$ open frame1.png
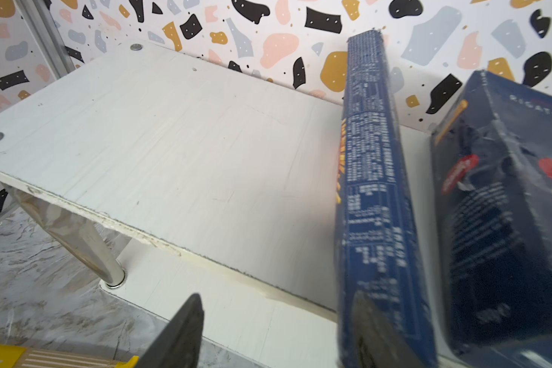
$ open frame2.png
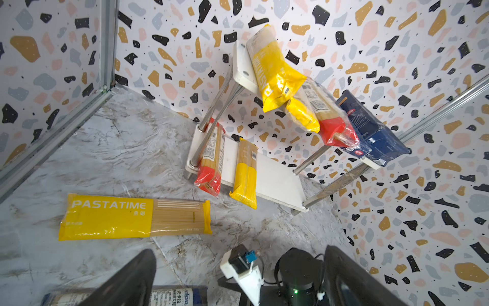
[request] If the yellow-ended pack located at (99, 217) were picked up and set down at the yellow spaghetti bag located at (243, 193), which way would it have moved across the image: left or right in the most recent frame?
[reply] right
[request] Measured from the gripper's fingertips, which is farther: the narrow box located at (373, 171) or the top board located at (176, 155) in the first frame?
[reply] top board
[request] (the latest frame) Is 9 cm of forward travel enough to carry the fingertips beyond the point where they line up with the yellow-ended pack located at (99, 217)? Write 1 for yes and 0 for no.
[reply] 0
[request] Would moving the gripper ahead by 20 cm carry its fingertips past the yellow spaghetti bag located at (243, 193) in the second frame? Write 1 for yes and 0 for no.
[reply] 0
